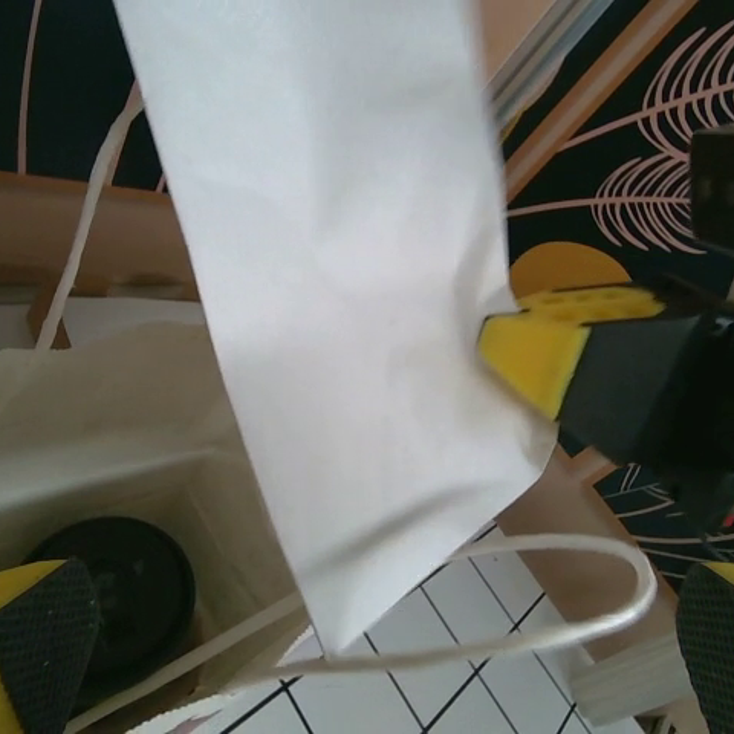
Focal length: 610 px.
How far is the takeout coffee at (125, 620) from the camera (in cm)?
30.3
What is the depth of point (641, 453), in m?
0.218
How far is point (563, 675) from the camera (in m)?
0.680
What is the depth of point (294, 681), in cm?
47.6
